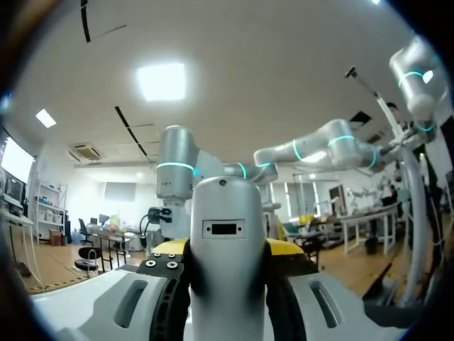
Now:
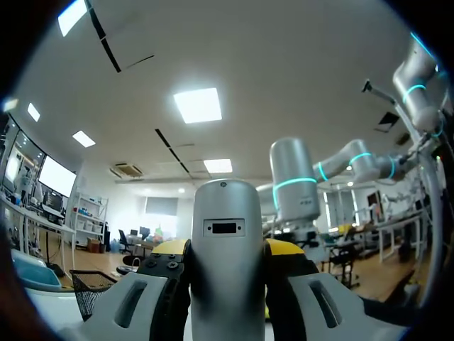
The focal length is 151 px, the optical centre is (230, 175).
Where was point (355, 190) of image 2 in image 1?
[317, 183]
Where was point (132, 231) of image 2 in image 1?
[92, 219]
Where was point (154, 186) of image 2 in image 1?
[113, 170]
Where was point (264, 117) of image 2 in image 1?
[229, 100]
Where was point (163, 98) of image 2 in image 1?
[126, 72]
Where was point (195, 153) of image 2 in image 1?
[154, 134]
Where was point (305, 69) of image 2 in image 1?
[281, 56]
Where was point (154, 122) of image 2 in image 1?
[113, 99]
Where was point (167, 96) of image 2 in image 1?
[130, 71]
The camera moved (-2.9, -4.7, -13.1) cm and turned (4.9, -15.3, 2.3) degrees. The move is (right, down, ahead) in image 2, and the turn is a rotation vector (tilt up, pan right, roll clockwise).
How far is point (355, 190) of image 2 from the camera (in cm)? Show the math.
Same point in image 1: (317, 183)
Lens distortion: too large to triangulate
Depth by eye: about 388.9 cm
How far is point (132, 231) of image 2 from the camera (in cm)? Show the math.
Same point in image 1: (92, 219)
Lens distortion: too large to triangulate
Depth by eye: about 450.3 cm
